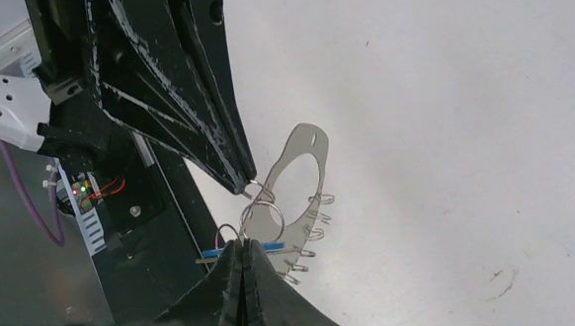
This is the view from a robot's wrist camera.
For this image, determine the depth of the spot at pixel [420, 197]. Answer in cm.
In this image, the depth of the spot at pixel [420, 197] is roughly 47.9 centimeters.
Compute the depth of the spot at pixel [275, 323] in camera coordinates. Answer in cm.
The camera sees the spot at pixel [275, 323] at a depth of 7.5 centimeters.
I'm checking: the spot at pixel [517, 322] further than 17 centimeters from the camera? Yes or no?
yes
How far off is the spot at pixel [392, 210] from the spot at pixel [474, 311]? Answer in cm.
The distance from the spot at pixel [474, 311] to the spot at pixel [392, 210] is 12.8 centimeters.
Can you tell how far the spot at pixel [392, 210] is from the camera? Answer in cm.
The range from the camera to the spot at pixel [392, 210] is 47.8 centimeters.
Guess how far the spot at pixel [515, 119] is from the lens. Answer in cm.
The distance from the camera to the spot at pixel [515, 119] is 49.3 centimeters.
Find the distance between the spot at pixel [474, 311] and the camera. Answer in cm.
From where the picture was taken, the spot at pixel [474, 311] is about 43.3 centimeters away.
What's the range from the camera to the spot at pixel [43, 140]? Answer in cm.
The camera is separated from the spot at pixel [43, 140] by 42.2 centimeters.
